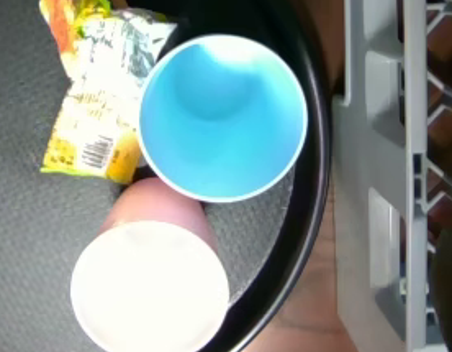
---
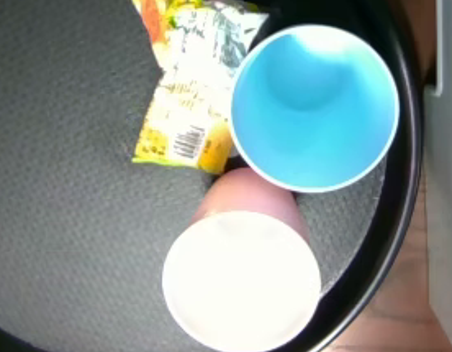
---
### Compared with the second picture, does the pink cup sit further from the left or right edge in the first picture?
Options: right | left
right

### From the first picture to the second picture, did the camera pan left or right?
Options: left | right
left

